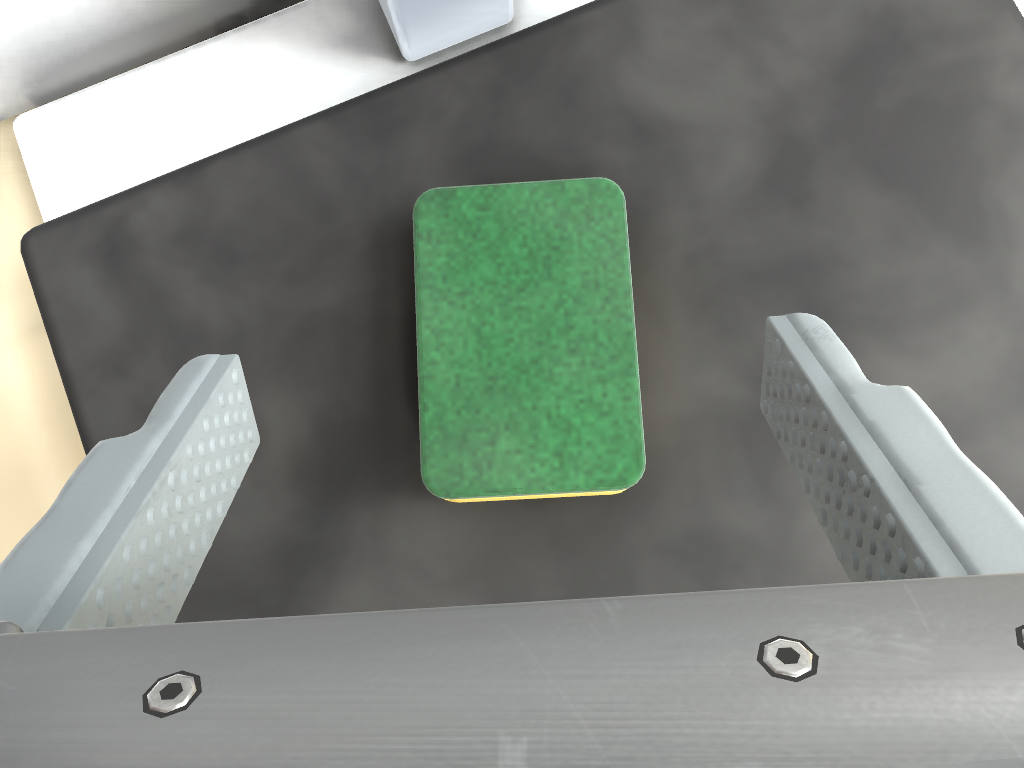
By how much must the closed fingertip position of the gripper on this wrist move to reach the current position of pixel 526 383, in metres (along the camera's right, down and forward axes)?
(0.006, 0.001, 0.085)

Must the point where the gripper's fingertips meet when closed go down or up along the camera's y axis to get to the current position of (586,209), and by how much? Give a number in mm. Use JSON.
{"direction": "up", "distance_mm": 52}

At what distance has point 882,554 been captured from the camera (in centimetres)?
10.8

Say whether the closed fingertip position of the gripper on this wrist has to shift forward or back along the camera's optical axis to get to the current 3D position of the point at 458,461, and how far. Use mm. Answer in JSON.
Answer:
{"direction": "forward", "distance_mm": 82}

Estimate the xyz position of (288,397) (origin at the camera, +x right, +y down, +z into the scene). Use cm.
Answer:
(-7.4, 0.4, 28.4)

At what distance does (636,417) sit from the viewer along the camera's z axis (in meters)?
0.246

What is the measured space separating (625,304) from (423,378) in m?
0.063

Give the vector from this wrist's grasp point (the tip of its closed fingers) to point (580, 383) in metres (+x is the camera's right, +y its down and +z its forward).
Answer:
(0.021, 0.001, 0.084)

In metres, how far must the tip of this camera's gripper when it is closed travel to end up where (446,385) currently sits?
0.088

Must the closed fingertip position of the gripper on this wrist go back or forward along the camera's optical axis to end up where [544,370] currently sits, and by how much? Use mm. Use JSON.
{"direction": "forward", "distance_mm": 86}

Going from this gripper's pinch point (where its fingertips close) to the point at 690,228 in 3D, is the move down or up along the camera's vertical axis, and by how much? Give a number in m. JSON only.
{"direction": "up", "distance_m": 0.052}

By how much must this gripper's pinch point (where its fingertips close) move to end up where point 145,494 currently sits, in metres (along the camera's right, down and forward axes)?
(-0.050, 0.016, -0.043)

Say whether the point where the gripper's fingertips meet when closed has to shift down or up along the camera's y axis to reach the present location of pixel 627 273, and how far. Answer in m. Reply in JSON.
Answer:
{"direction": "up", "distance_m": 0.032}

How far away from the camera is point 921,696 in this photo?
65mm

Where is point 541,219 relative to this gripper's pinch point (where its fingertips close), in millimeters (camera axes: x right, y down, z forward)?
(10, -49, 94)

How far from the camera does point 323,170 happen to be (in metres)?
0.298

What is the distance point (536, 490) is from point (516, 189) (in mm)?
91

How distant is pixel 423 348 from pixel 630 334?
0.061m

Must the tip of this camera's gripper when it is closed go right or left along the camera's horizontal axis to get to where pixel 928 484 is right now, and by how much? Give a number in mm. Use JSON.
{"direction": "right", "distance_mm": 54}

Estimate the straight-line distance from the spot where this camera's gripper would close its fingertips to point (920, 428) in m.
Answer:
0.074
